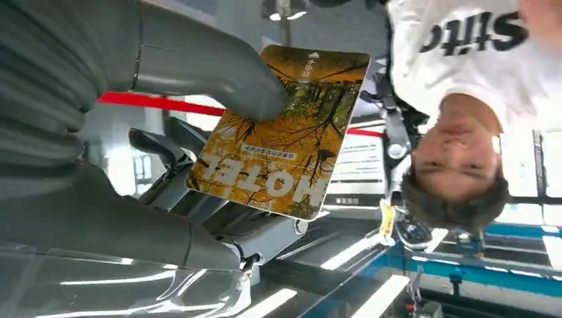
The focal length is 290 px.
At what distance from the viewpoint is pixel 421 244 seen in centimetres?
181.9

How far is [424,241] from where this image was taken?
1823 millimetres

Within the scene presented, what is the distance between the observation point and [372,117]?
24.194 ft

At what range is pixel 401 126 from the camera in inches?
63.52

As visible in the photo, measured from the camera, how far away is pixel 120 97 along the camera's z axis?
108.8 cm

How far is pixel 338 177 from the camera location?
26.553 feet

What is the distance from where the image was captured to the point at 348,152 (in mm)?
7895

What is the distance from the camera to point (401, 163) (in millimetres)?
1644

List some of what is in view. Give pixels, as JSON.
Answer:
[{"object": "card", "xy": [281, 132]}]
